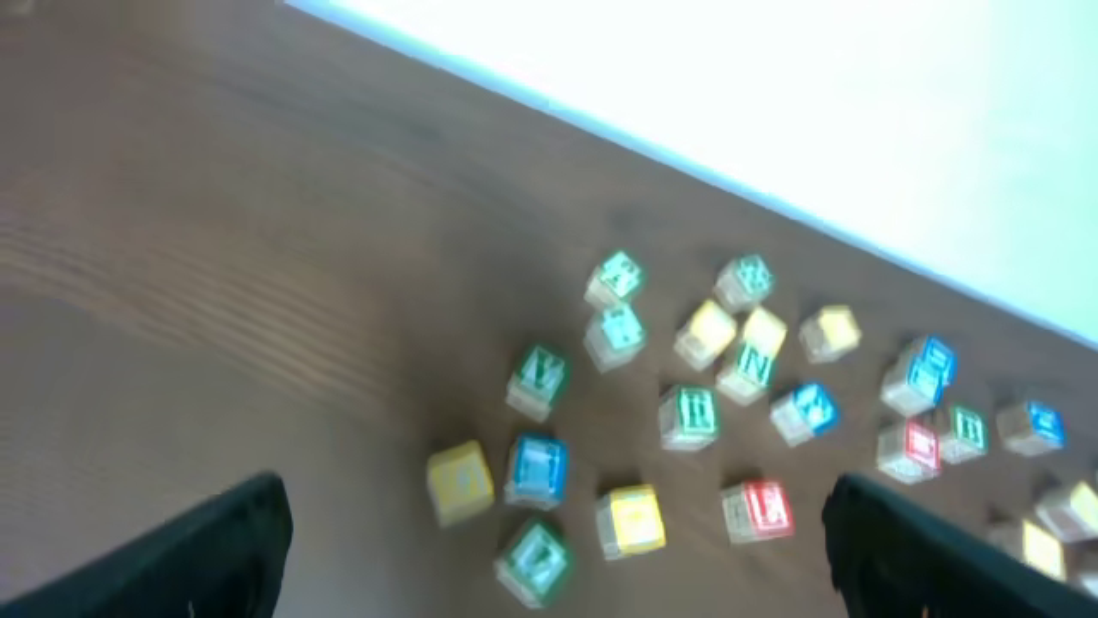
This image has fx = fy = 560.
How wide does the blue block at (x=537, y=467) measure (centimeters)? 3.5 cm
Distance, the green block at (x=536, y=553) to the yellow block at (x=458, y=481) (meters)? 0.059 m
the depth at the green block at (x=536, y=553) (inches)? 12.1 in
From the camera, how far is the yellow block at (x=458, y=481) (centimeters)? 31.7 cm
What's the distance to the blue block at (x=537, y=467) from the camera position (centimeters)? 33.1 cm
